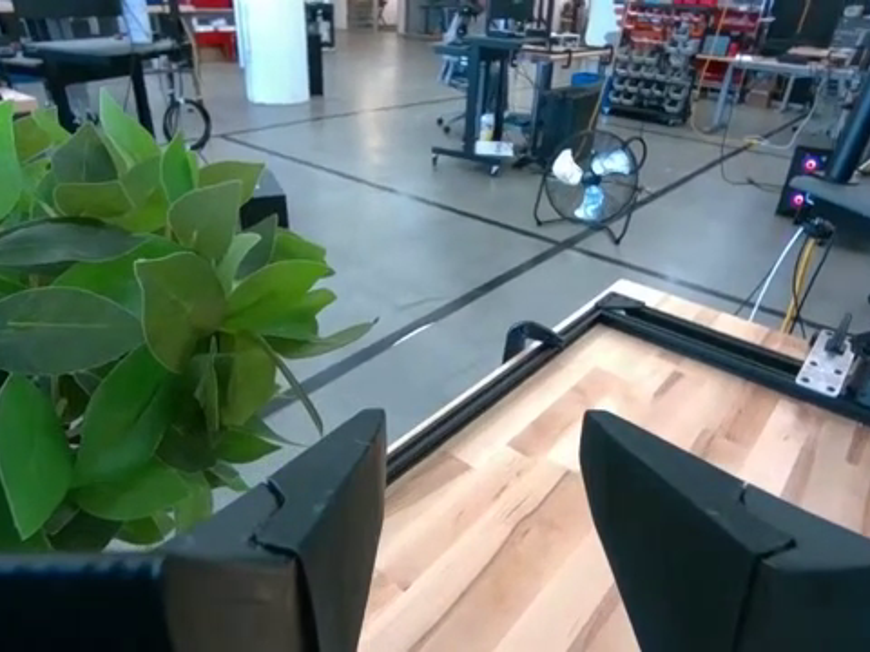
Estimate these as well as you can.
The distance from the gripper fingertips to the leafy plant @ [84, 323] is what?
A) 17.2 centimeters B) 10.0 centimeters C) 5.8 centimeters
B) 10.0 centimeters
